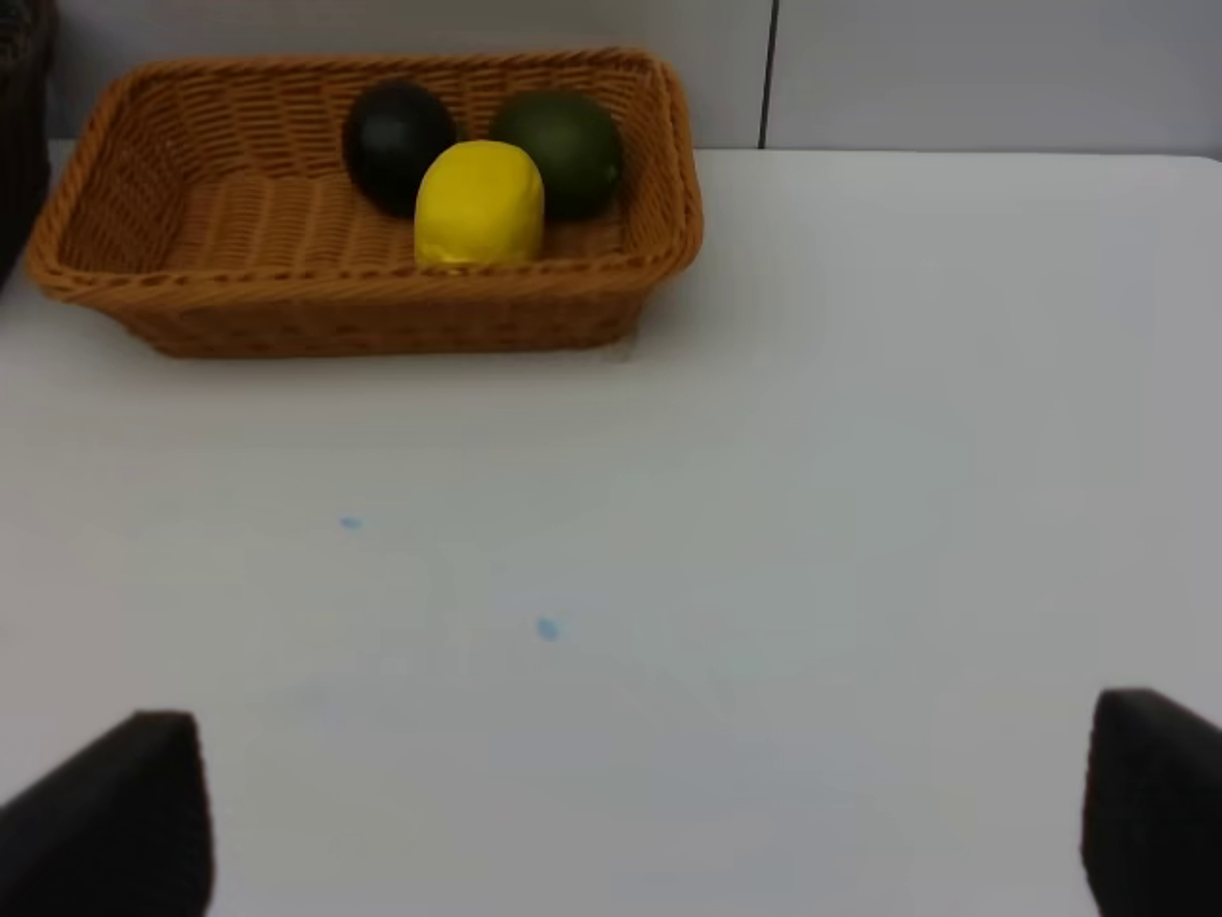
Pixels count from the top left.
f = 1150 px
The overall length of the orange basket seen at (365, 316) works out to 0.291m.
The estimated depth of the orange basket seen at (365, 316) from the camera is 0.505m.
